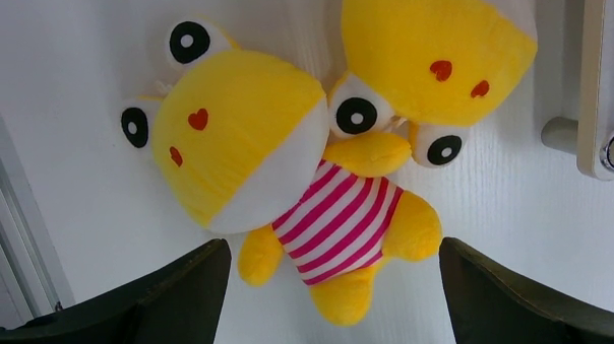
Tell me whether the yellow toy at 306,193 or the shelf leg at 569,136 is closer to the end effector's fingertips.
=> the yellow toy
